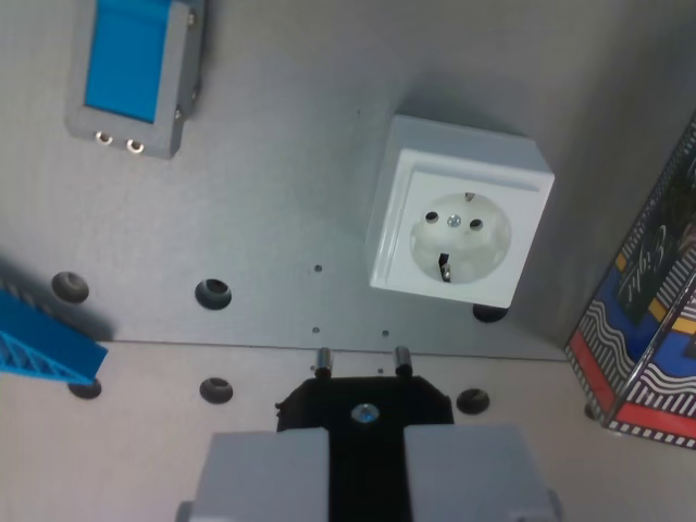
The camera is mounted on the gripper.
Prompt: Where in the image do you see the worktop, and how far from the camera (in inches)? Write 'NOT_FOUND' for anything that's not in the picture.
Response: [271, 164], 11.4 in

Prompt: For this image, determine the depth of the point at [327, 91].
Response: About 10.8 in.

Prompt: Locate a white socket and estimate the distance from the camera (inches). Write 'NOT_FOUND' for anything that's not in the picture.
Response: [460, 212], 10.5 in

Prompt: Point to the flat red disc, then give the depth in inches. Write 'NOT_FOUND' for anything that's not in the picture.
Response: NOT_FOUND

Prompt: Depth check: is the grey block at [133, 67] in front of the point at [575, 380] from the camera's point of view? Return a boolean. Write 'NOT_FOUND' for anything that's not in the picture.
Response: True

Prompt: Locate a printed box and estimate the distance from the camera (inches). Write 'NOT_FOUND' for anything that's not in the picture.
Response: [647, 326], 10.8 in

Prompt: Depth to the point at [381, 200], please.
Response: About 10.7 in.

